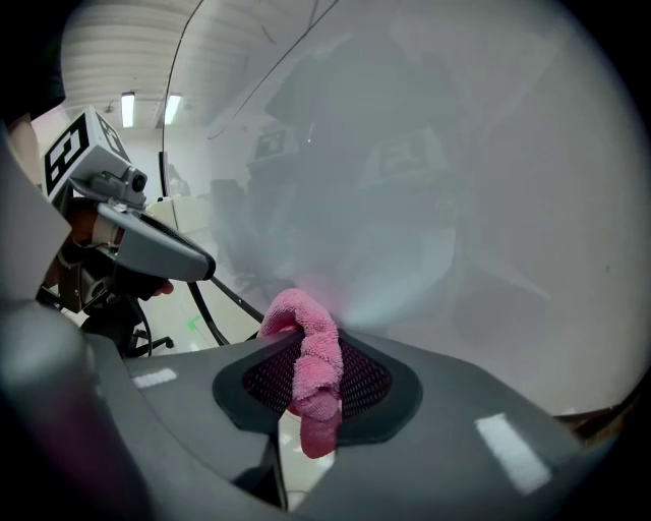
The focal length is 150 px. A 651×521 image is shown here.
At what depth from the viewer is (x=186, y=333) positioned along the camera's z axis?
3.225 ft

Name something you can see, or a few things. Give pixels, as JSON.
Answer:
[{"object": "pink cloth", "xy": [306, 367]}]

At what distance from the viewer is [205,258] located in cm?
11.3
